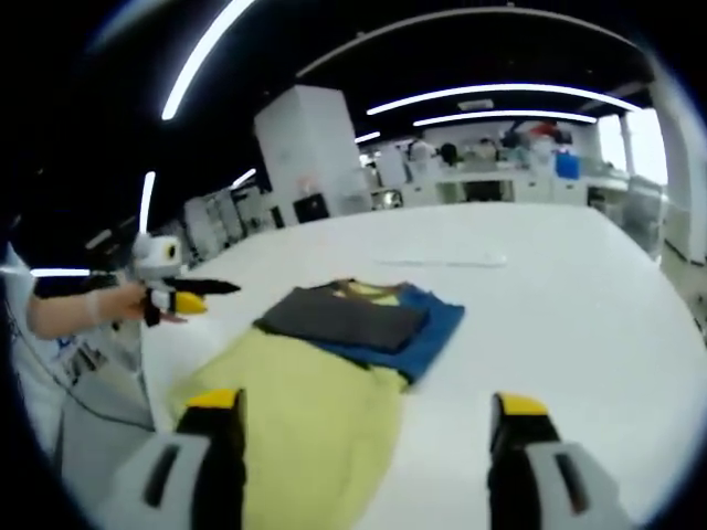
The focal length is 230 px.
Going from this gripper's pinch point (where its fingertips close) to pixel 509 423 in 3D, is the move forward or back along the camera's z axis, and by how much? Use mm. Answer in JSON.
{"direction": "back", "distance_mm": 61}

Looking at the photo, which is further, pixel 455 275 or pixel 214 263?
pixel 214 263

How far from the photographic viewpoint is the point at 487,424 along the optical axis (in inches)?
6.18

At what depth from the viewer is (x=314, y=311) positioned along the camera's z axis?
39.5 centimetres

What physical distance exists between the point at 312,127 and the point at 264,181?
3.750 feet

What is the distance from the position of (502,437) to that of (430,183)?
239.7cm

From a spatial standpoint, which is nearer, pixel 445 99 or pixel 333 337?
pixel 333 337

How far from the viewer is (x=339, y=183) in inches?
111.71

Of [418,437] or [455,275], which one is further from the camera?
[455,275]

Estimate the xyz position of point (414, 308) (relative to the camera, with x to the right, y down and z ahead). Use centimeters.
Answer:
(7.4, 3.5, 33.3)

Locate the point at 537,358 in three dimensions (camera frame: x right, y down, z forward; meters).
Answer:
(0.192, 0.081, 0.195)

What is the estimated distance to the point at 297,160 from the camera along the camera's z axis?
8.521 feet

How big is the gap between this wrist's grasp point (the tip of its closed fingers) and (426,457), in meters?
0.100

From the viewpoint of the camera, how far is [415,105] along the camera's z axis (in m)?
4.379

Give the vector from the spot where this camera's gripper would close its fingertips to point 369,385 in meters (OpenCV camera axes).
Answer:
(-0.006, 0.052, 0.102)

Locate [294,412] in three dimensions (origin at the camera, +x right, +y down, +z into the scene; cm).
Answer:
(-7.6, 13.9, 21.8)

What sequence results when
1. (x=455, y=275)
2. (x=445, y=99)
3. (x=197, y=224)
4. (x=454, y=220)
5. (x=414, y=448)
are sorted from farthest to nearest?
1. (x=197, y=224)
2. (x=445, y=99)
3. (x=454, y=220)
4. (x=455, y=275)
5. (x=414, y=448)

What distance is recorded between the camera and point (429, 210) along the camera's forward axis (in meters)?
0.912

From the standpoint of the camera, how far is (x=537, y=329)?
229mm

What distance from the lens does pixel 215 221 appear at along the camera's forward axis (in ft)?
16.634

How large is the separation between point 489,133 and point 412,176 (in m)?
4.772

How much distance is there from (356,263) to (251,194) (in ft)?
19.226

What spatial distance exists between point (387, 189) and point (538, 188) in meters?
1.596

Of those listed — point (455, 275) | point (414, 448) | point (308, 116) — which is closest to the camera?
point (414, 448)

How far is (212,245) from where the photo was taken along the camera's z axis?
5060 millimetres

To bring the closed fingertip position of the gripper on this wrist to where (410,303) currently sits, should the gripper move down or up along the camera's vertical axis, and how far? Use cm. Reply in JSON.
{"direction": "up", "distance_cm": 2.7}

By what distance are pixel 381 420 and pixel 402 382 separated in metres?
0.046
